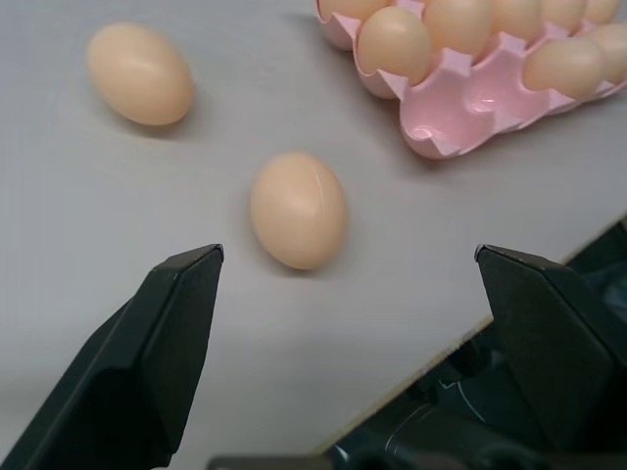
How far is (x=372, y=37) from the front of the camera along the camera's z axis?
0.190 m

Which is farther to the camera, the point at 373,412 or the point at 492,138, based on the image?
the point at 492,138

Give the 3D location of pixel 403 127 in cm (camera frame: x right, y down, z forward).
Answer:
(4.5, -5.5, 19.5)

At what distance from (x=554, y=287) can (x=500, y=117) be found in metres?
0.148

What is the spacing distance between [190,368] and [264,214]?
0.264ft

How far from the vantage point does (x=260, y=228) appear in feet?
0.498

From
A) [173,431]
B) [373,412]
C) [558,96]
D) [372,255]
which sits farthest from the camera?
[558,96]

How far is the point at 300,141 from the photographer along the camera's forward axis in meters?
0.198

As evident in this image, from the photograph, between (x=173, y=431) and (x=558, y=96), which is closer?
(x=173, y=431)

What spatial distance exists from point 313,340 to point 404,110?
124 mm

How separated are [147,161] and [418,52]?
14.2cm

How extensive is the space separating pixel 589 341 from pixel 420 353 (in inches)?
4.20

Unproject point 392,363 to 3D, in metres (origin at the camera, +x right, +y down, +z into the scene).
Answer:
(0.032, 0.052, 0.158)

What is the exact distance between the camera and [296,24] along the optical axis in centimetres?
23.9

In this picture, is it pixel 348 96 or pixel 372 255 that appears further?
pixel 348 96

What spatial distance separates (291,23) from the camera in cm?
23.8

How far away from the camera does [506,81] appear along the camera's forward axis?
0.225 metres

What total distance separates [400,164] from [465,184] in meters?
0.039

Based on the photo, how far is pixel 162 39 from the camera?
0.550 ft

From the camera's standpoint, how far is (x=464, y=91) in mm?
206

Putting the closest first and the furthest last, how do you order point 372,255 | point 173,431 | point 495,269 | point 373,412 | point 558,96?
point 173,431 → point 495,269 → point 373,412 → point 372,255 → point 558,96

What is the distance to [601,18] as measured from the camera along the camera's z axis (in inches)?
10.40

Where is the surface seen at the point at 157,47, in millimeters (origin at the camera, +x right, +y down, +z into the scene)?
(-67, -80, 162)
